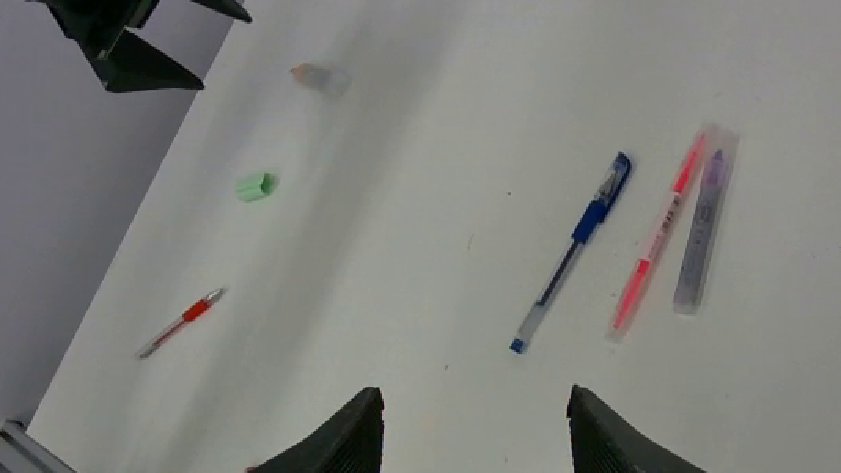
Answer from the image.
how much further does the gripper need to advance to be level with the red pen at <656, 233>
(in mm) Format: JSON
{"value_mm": 202}
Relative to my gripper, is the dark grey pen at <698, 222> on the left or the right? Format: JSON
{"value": "right"}
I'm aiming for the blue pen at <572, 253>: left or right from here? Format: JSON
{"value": "right"}
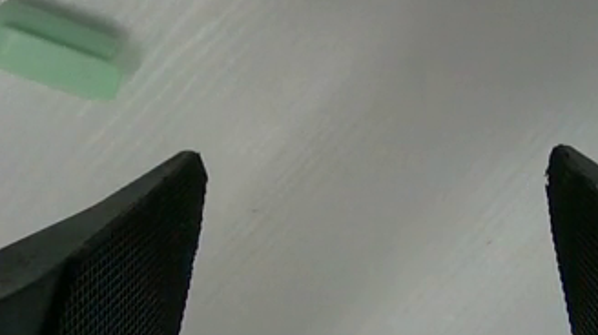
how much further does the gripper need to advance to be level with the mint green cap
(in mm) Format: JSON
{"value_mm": 75}
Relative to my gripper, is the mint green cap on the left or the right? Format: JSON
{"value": "left"}
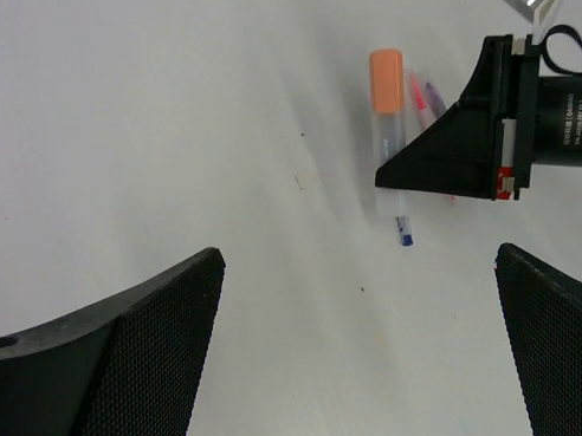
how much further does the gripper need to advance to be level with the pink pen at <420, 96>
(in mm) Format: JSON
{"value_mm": 292}
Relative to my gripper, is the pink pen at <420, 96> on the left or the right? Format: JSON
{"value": "right"}
